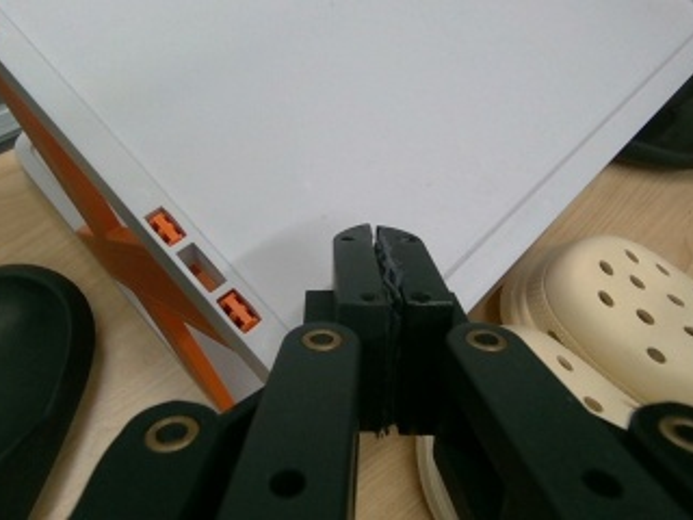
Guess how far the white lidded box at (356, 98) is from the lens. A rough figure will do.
14 cm
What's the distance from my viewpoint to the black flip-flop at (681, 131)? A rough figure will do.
41 cm
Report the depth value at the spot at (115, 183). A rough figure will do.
11 cm
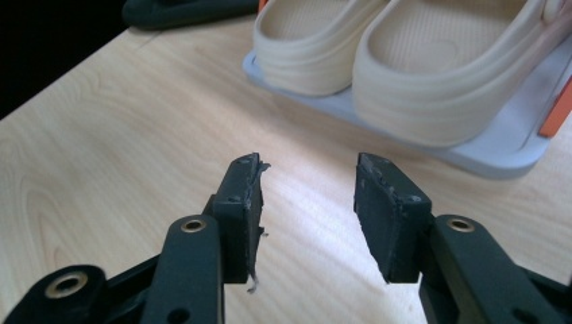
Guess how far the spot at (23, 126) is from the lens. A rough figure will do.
35 cm
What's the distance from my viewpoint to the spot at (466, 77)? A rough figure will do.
14 cm
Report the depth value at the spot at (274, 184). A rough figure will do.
21 cm
